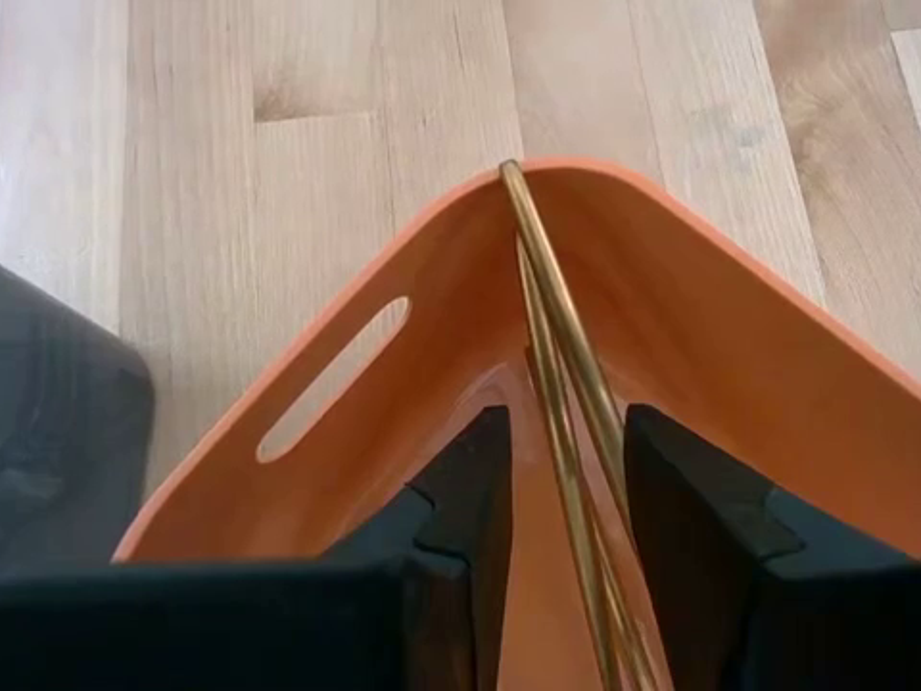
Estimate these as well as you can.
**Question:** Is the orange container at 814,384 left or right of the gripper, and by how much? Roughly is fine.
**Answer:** 0.06 m to the right.

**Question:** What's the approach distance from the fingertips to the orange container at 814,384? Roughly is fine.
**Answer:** 0.03 m.

